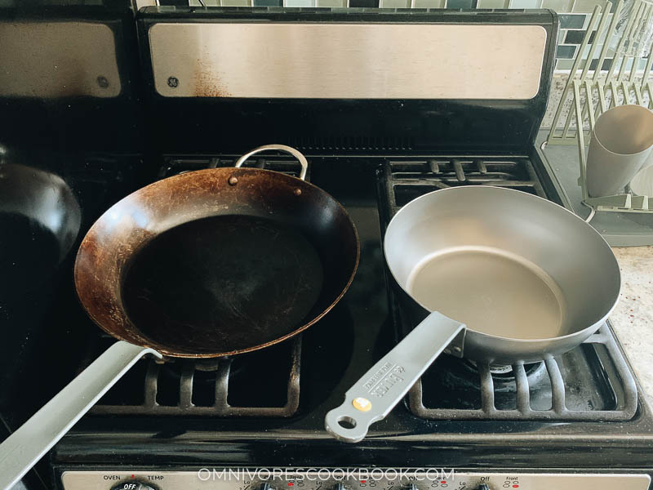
**From the camera, how far is pixel [479, 229] (inches)? Tell me briefly.**
It's roughly 49.3 in from the lens.

**Compute the norm of the vector from the pan rim at [227, 353] to the cast iron burner grate at [514, 385]. I need it in inches. Tell me briefly.**
I get 14.9 in.

**If you measured from the camera, how much farther would pixel [377, 111] be than the cast iron burner grate at [514, 385] (inches)? Tell me briefly.**
The gap is 11.7 in.

**Is pixel [243, 287] in front of the pan rim at [227, 353], as seen from the camera?**
no

**So how far away from us is pixel [231, 33] in this picture (inches)? Tell me briefly.**
49.3 in.

